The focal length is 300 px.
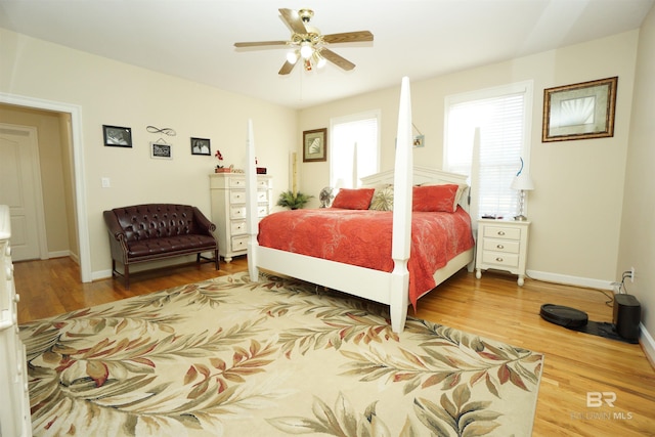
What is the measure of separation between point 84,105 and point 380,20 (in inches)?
136

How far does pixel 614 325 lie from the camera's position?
2287 mm

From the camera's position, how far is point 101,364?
1867 millimetres

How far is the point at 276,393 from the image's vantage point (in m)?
1.60

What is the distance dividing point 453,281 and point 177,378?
9.77 feet

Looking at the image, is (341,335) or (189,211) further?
(189,211)

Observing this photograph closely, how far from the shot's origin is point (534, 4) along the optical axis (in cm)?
249

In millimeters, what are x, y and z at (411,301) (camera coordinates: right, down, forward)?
(647, 635, 2262)

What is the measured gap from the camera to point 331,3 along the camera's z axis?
2490 mm

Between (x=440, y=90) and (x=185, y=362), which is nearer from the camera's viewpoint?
(x=185, y=362)

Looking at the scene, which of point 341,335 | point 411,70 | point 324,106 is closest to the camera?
point 341,335

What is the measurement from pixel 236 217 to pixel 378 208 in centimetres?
214

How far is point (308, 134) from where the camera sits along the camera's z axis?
19.1ft

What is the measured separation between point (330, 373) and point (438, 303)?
59.4 inches

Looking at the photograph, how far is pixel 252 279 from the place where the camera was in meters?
3.47

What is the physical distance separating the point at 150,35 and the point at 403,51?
8.86 ft

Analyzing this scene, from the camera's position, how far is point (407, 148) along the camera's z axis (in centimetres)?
212

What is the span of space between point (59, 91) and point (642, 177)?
227 inches

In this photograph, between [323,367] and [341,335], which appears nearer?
[323,367]

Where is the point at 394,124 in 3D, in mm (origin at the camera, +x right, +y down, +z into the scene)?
(1056, -1483, 4648)

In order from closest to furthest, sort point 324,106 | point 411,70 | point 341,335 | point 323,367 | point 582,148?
point 323,367 → point 341,335 → point 582,148 → point 411,70 → point 324,106

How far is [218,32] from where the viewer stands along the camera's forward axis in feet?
9.69

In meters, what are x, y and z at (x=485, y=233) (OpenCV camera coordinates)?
(1.89, 0.18, 3.54)
